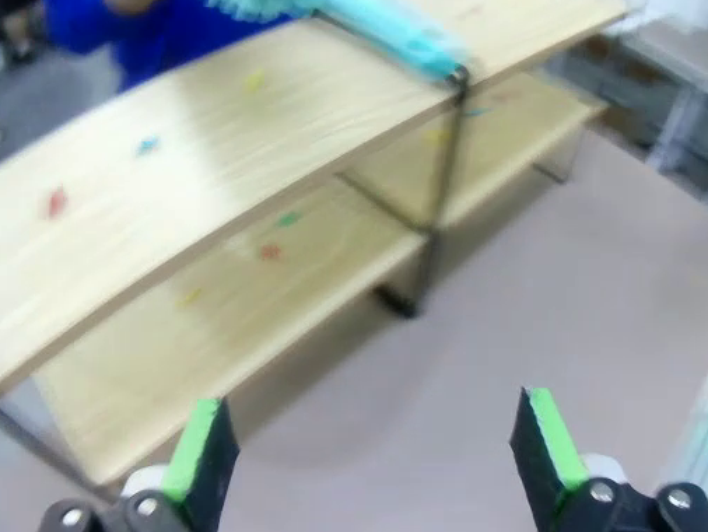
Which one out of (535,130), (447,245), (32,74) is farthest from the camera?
(32,74)

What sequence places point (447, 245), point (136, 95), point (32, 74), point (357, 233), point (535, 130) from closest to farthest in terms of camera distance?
1. point (136, 95)
2. point (357, 233)
3. point (535, 130)
4. point (447, 245)
5. point (32, 74)

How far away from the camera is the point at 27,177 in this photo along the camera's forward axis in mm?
326

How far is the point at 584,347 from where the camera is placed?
63.8 cm

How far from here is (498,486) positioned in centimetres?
52.5

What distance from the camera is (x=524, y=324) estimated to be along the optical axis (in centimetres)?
66.1

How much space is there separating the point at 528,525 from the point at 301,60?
535 mm

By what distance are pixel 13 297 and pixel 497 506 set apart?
1.671 ft

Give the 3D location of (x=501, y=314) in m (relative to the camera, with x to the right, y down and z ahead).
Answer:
(0.200, 0.066, 0.668)

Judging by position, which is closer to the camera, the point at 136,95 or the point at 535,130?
the point at 136,95

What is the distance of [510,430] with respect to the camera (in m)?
0.567

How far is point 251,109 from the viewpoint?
0.374 meters

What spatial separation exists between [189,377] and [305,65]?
29.2 centimetres

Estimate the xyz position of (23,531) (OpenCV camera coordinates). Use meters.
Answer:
(-0.398, 0.311, 0.451)

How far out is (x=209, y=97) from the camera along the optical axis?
38.4 centimetres

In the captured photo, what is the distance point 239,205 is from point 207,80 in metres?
0.159

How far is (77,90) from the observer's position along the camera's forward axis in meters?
2.458

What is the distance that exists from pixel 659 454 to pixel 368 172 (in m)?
0.520

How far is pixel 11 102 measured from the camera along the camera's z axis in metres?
2.420

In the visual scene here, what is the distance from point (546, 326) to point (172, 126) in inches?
21.03

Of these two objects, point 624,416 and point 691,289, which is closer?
point 624,416

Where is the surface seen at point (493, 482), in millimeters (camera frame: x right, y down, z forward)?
(157, 247, 527)

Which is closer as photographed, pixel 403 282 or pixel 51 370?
pixel 51 370
